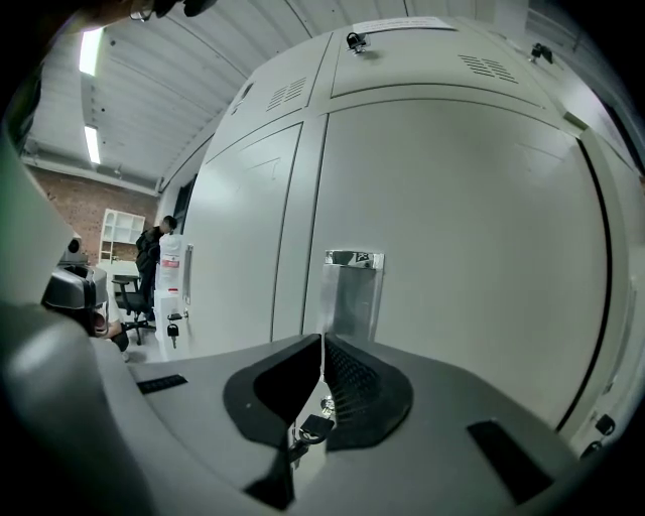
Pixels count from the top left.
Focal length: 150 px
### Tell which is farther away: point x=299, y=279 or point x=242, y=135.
Point x=242, y=135

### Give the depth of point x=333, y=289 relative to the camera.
100 mm

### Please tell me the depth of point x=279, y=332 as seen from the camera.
119 mm

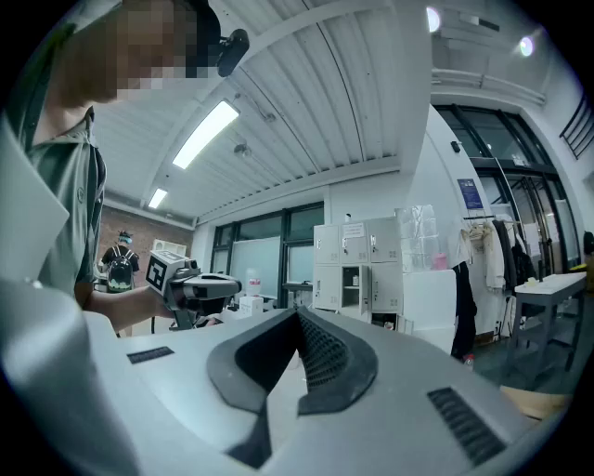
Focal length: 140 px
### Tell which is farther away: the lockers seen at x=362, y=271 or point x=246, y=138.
Point x=246, y=138

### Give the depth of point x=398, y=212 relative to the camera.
1278 mm

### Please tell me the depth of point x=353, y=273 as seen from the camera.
1472 mm

